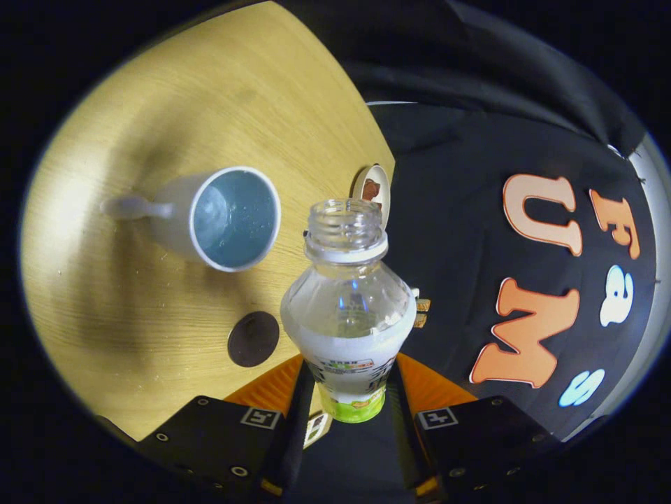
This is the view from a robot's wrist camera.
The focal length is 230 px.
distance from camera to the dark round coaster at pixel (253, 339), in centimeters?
30.2
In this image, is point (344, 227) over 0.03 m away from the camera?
Yes
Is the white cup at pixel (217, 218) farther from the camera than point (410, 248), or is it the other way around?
point (410, 248)
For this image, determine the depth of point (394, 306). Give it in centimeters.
8.7
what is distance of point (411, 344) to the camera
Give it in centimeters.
58.9
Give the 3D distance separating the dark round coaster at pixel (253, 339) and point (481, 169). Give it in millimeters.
857
